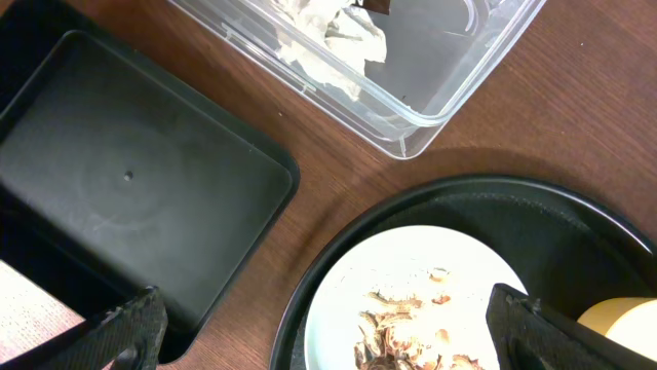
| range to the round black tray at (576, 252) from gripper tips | 0.291 m. |
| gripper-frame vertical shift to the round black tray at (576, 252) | 0.107 m down. |
